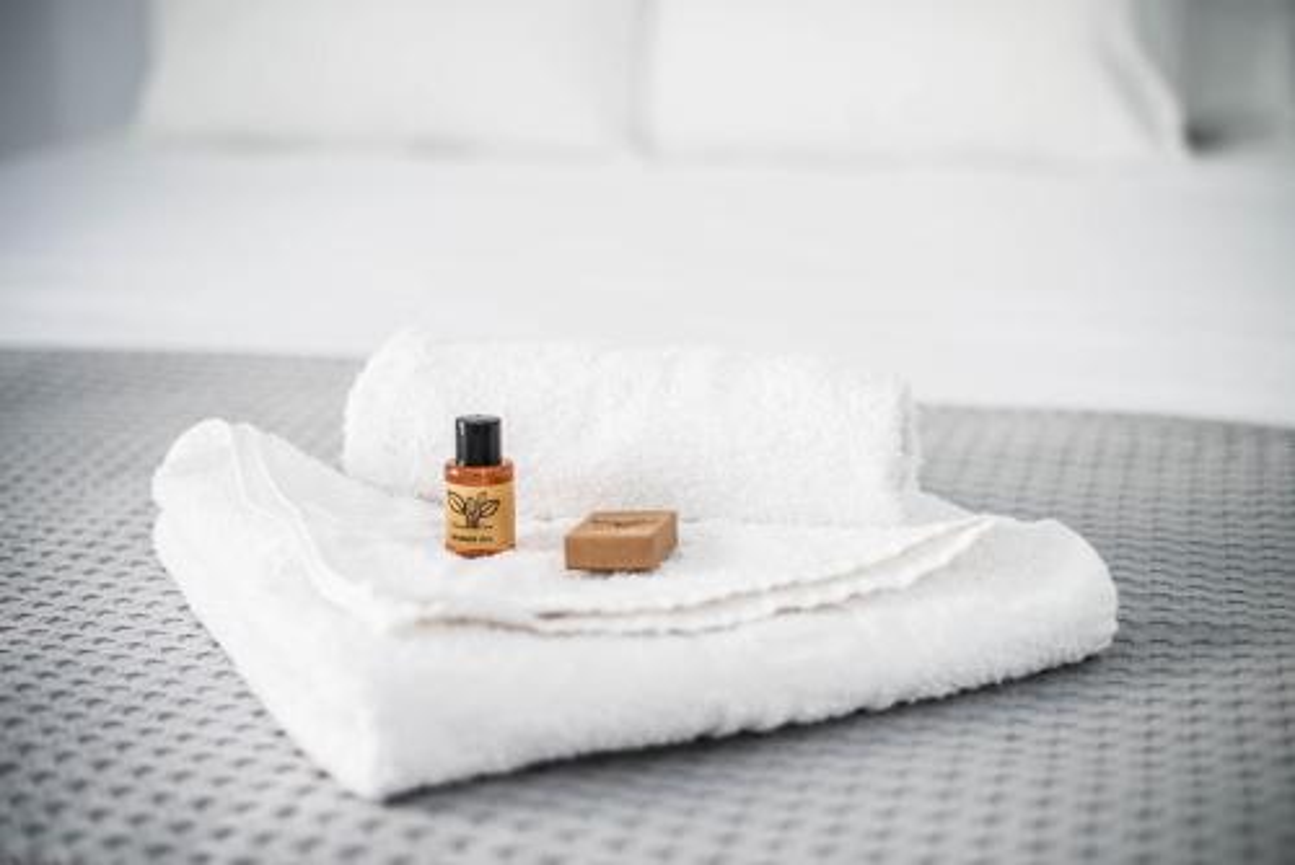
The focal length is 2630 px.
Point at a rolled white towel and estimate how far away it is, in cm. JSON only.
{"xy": [643, 431], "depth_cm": 122.9}
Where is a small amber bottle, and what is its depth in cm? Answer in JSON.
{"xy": [477, 490], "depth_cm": 116.4}
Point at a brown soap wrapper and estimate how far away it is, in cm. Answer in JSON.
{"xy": [622, 539], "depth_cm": 112.8}
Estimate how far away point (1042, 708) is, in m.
1.11
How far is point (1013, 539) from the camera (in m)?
1.19
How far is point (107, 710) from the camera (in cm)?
110.6
